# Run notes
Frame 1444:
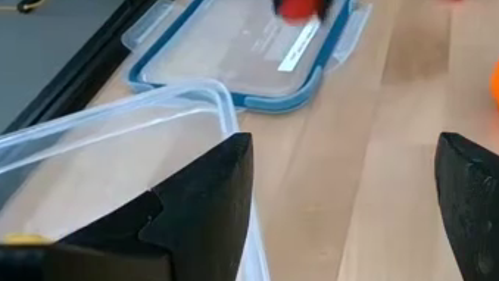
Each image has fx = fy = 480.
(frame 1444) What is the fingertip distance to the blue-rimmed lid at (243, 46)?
approximately 31.3 cm
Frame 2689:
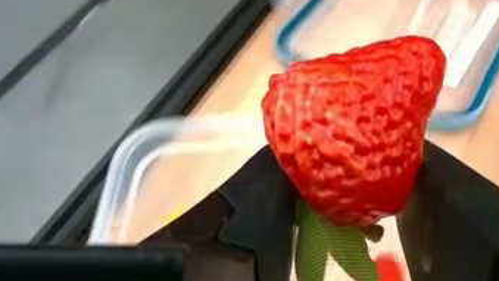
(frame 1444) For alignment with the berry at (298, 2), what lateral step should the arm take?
left 1.4 cm
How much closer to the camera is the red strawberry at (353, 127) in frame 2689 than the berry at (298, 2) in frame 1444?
18.6 cm
